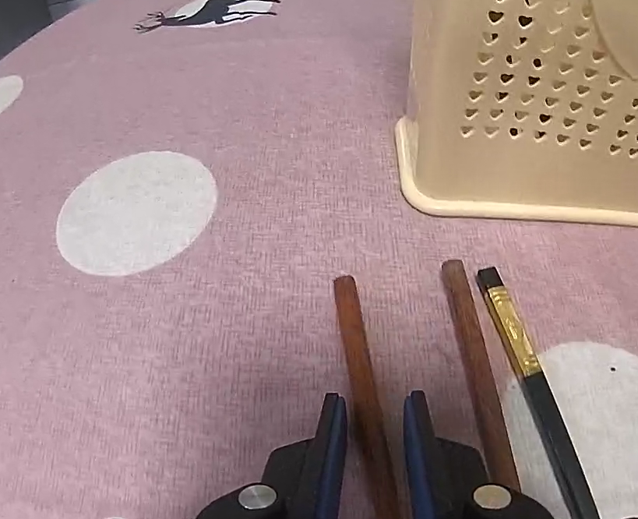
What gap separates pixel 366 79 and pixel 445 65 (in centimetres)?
11.6

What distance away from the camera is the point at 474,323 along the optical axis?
14.1 cm

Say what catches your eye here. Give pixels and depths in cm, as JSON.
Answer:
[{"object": "pink cloth", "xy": [139, 73], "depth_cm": 25.5}]

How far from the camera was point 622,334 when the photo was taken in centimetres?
14.0

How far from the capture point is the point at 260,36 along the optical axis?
27.7cm

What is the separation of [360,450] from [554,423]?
0.056 metres

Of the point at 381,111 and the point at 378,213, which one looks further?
the point at 381,111

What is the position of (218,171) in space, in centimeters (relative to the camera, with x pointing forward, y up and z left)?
(19.5, 3.7, 4.2)

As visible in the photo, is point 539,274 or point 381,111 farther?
point 381,111

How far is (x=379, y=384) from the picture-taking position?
0.134m

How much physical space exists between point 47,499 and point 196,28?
0.940ft

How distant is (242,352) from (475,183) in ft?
0.329

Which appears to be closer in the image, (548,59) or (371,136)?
(548,59)

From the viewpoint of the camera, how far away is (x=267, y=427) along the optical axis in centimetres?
12.7

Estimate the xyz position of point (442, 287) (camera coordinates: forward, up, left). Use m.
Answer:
(0.156, -0.009, -0.041)

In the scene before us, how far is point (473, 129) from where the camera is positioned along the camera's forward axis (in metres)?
0.147

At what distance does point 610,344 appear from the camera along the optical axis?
13.8cm

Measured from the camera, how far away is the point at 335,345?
14.3cm
